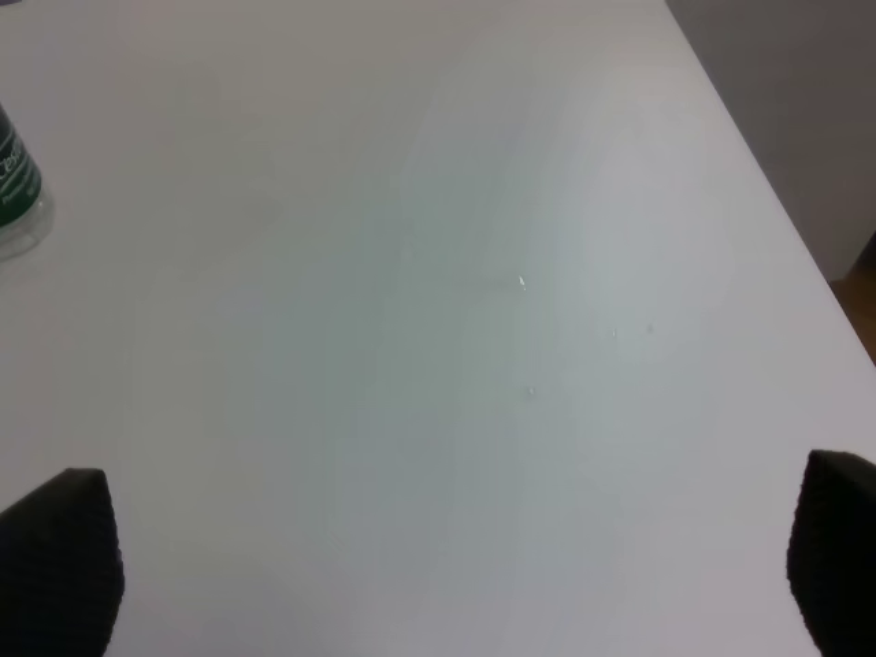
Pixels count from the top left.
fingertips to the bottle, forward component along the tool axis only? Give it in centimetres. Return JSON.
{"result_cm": 34.3}
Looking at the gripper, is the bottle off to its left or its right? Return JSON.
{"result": "left"}
